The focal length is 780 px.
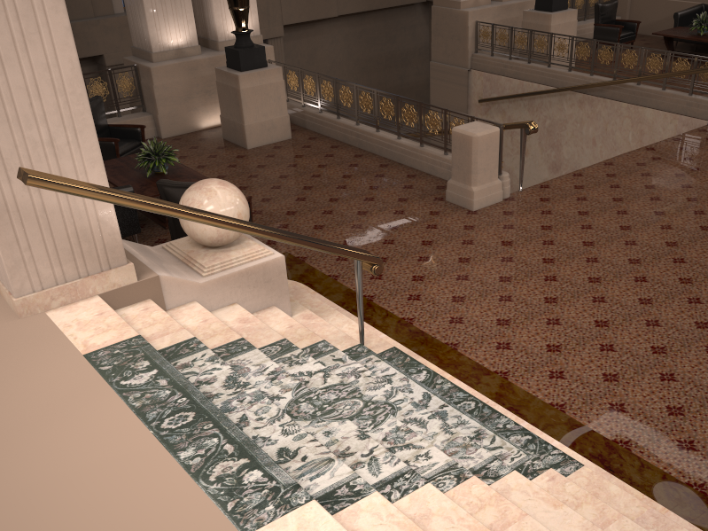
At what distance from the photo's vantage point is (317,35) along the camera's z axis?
21041 mm

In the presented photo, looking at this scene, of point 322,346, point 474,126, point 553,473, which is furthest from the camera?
point 474,126

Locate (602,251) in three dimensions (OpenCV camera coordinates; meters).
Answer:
(2.36, -0.13, 7.40)

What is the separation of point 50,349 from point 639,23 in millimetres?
13846

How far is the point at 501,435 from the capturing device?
450 cm

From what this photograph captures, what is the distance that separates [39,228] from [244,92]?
6.29 metres

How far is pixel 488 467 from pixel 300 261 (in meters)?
3.92

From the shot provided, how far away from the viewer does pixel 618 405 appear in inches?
204

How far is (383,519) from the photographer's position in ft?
10.5

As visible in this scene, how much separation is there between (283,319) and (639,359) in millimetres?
2648

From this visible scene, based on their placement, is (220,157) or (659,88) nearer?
(220,157)

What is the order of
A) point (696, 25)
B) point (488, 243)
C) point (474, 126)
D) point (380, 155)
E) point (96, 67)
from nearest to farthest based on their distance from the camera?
point (488, 243) → point (474, 126) → point (380, 155) → point (696, 25) → point (96, 67)

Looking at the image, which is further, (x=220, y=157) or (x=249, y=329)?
(x=220, y=157)

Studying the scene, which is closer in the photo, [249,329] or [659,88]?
[249,329]

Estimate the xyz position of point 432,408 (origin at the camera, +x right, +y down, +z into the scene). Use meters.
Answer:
(0.49, 0.89, 4.79)

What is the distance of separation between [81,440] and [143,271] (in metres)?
1.81

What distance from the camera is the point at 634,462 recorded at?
4.65 m

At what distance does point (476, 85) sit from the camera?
14.6 m

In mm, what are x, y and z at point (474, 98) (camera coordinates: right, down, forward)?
(2216, -3019, 14703)

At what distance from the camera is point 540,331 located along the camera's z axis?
6.13 meters

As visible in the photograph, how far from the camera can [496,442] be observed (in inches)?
175

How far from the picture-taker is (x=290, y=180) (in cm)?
968

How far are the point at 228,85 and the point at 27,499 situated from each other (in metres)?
8.27
